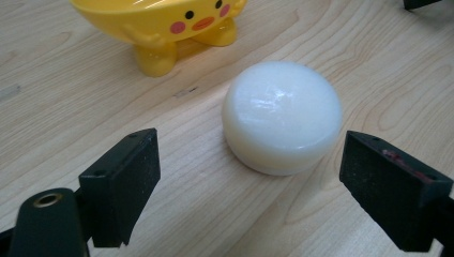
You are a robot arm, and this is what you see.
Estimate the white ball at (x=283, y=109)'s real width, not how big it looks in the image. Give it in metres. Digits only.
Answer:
0.063
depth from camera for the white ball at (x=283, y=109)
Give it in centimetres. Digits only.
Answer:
12.2
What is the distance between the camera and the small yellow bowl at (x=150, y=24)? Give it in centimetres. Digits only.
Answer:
13.3
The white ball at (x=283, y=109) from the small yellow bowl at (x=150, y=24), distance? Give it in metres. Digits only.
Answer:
0.089
